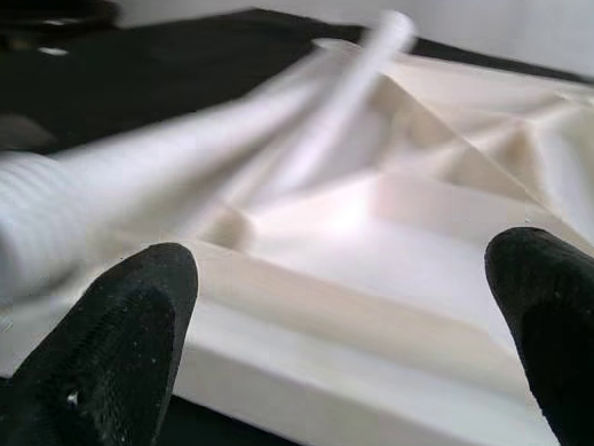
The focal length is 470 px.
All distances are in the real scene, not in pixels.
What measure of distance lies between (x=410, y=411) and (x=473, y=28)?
0.828m

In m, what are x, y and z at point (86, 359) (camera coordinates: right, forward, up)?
(-0.028, 0.064, -0.018)

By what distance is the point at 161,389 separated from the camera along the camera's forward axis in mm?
84

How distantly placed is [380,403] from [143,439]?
0.095m

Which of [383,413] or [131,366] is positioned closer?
[131,366]

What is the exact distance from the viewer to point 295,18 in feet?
2.748

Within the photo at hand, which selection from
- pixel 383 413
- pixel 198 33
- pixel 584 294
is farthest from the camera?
pixel 198 33

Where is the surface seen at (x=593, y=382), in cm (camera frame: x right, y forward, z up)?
(4.5, 7.1, -2.4)

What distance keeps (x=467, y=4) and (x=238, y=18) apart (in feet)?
1.348

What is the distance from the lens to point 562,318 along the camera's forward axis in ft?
0.250

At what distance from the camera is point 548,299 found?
0.260 feet

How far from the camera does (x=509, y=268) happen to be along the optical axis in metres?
0.092

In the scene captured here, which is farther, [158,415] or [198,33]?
[198,33]

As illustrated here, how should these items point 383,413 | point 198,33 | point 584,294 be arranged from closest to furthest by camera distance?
point 584,294 < point 383,413 < point 198,33

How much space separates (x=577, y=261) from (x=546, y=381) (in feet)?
0.074

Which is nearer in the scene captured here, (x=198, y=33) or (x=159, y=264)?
(x=159, y=264)

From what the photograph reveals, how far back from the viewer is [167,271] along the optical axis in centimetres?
8.5

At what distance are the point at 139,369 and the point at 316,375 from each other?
9.2 centimetres

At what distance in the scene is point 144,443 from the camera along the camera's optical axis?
77 millimetres

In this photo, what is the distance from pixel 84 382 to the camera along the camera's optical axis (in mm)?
62

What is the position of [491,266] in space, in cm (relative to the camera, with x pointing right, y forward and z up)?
(4.2, 10.1, -0.9)

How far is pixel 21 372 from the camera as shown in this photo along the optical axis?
63 mm
